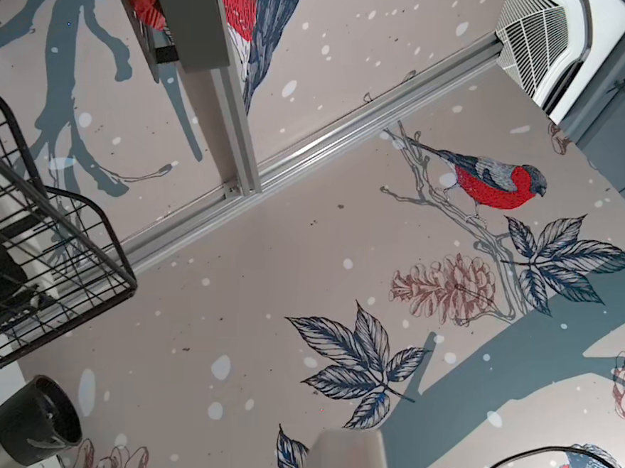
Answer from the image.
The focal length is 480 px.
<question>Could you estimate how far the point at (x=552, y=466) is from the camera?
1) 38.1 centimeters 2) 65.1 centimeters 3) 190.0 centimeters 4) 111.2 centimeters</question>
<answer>2) 65.1 centimeters</answer>
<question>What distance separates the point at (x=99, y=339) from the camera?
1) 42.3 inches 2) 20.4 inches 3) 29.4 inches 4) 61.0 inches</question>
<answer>3) 29.4 inches</answer>
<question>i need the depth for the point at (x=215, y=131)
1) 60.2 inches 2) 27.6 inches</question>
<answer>2) 27.6 inches</answer>
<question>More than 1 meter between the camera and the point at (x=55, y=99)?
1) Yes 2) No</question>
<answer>2) No</answer>
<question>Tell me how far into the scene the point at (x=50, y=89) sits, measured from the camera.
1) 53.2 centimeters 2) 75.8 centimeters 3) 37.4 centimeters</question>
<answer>1) 53.2 centimeters</answer>
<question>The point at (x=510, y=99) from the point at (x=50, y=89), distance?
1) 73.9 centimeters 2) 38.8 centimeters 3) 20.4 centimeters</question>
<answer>1) 73.9 centimeters</answer>
